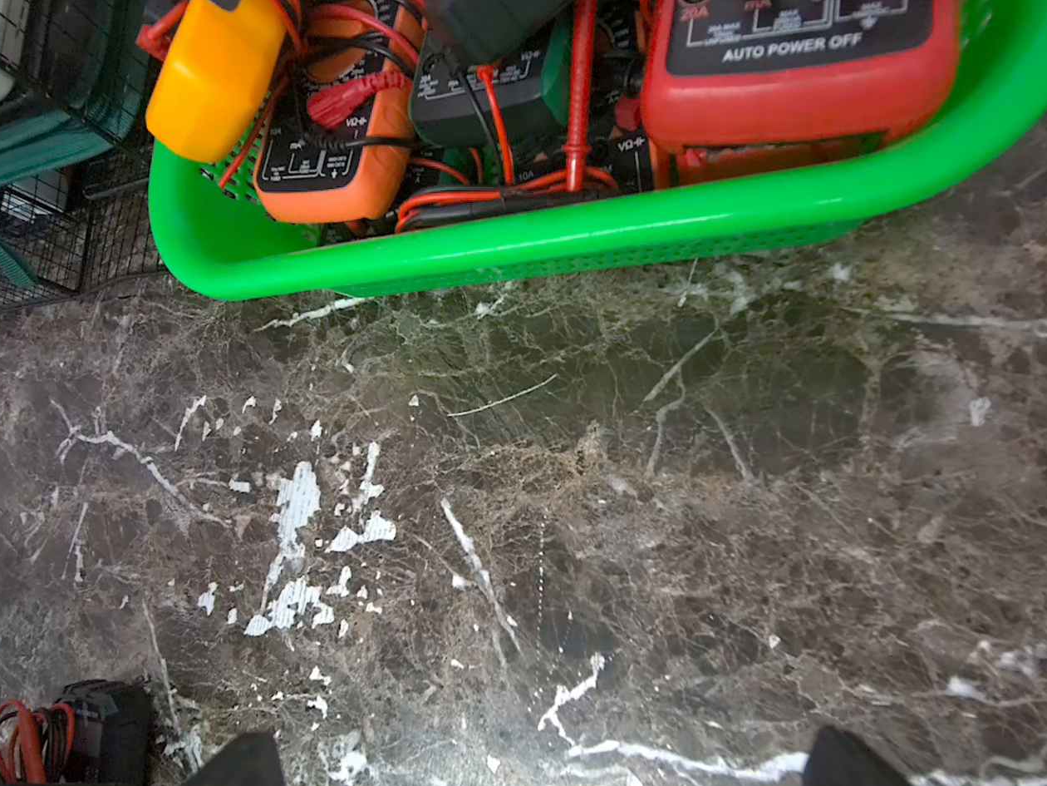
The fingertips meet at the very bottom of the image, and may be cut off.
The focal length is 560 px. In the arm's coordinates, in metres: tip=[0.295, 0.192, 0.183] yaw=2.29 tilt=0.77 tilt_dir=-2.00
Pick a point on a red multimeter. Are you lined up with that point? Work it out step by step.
Red multimeter: at (788, 79)
Where the gripper would land if it went straight down: (683, 652)
Error right in the image ≈ 0.053 m
Error up in the image ≈ 0.159 m
Image right, in the arm's axes = (cos(yaw), sin(yaw)) = (cos(2.29), sin(2.29)) = (-0.659, 0.752)
Image up, in the arm's axes = (-sin(yaw), cos(yaw)) = (-0.752, -0.659)
Move = error right × image right + error up × image up = 0.053 × (-0.659, 0.752) + 0.159 × (-0.752, -0.659) = (-0.154, -0.065) m
Target = tip + move = (0.295, 0.192) + (-0.154, -0.065) = (0.141, 0.127) m
Length of the move = √((-0.154)² + (-0.065)²) = 0.167 m
Lined up (within 0.02 m)? 0.167 ≥ 0.02, so no
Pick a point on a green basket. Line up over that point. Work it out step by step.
Green basket: at (1031, 17)
Where the gripper would land if it went straight down: (683, 652)
Error right in the image ≈ 0.115 m
Error up in the image ≈ 0.171 m
Image right, in the arm's axes = (cos(yaw), sin(yaw)) = (cos(2.29), sin(2.29)) = (-0.659, 0.752)
Image up, in the arm's axes = (-sin(yaw), cos(yaw)) = (-0.752, -0.659)
Move = error right × image right + error up × image up = 0.115 × (-0.659, 0.752) + 0.171 × (-0.752, -0.659) = (-0.204, -0.026) m
Target = tip + move = (0.295, 0.192) + (-0.204, -0.026) = (0.091, 0.166) m
Length of the move = √((-0.204)² + (-0.026)²) = 0.206 m
Lined up to begin with (within 0.02 m)? 0.206 ≥ 0.02, so no
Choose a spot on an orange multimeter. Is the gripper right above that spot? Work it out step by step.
Orange multimeter: at (327, 176)
Where the gripper would land if it went straight down: (683, 652)
Error right in the image ≈ -0.137 m
Error up in the image ≈ 0.196 m
Image right, in the arm's axes = (cos(yaw), sin(yaw)) = (cos(2.29), sin(2.29)) = (-0.659, 0.752)
Image up, in the arm's axes = (-sin(yaw), cos(yaw)) = (-0.752, -0.659)
Move = error right × image right + error up × image up = -0.137 × (-0.659, 0.752) + 0.196 × (-0.752, -0.659) = (-0.057, -0.232) m
Target = tip + move = (0.295, 0.192) + (-0.057, -0.232) = (0.238, -0.040) m
Length of the move = √((-0.057)² + (-0.232)²) = 0.239 m
Lined up (within 0.02 m)? 0.239 ≥ 0.02, so no
